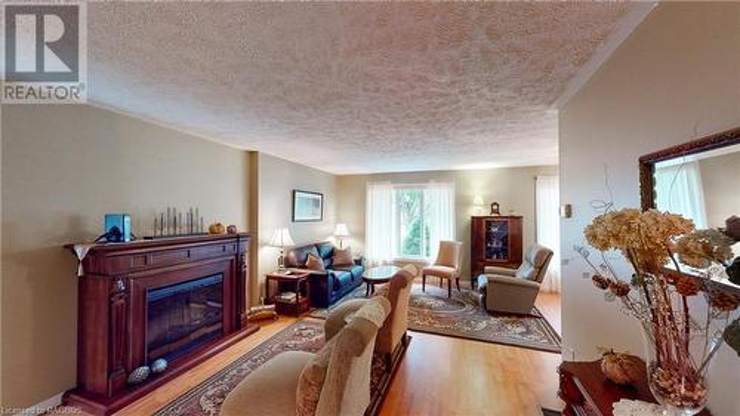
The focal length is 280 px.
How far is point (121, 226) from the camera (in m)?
2.299
